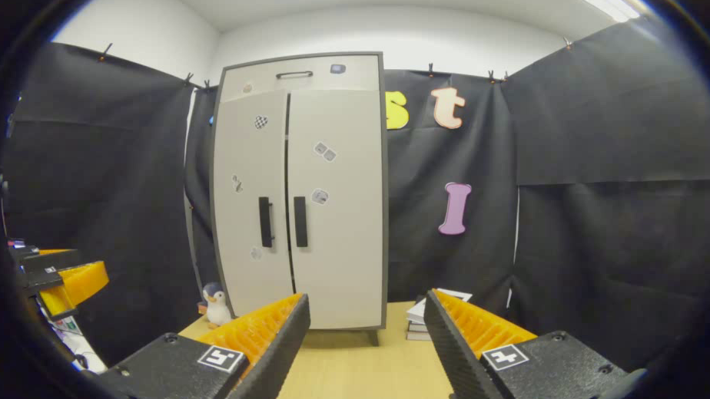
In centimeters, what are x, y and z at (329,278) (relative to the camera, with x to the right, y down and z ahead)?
(-7.1, 24.3, 63.2)

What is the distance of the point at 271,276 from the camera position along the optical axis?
2.044 ft

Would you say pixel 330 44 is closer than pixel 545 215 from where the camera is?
No

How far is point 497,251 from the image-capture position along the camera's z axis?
3.788 feet

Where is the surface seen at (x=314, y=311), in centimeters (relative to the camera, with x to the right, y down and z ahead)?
(-11.8, 36.5, 63.2)

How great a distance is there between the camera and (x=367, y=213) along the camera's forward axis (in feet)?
2.097

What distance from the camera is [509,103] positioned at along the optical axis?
3.604 ft

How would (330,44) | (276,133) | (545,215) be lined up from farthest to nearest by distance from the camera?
1. (330,44)
2. (545,215)
3. (276,133)

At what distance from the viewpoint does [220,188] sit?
62.1 cm

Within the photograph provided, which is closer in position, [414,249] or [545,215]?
[545,215]

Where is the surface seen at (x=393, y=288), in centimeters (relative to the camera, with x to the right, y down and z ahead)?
(20.6, 54.4, 121.9)

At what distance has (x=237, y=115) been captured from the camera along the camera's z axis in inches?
23.80

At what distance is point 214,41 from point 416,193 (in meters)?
2.135

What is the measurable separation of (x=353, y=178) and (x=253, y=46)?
5.673 feet

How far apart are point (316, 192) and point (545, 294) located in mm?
1160

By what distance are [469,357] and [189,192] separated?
148.6 cm

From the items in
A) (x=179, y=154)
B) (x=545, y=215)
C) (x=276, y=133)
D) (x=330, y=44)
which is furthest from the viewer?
(x=330, y=44)

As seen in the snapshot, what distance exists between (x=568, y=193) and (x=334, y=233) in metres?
0.945

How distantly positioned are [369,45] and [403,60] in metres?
0.329

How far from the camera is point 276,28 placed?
1.446 m

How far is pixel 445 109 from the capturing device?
118.1cm

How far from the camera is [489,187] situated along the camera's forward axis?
1.158 meters

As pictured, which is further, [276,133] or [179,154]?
[179,154]
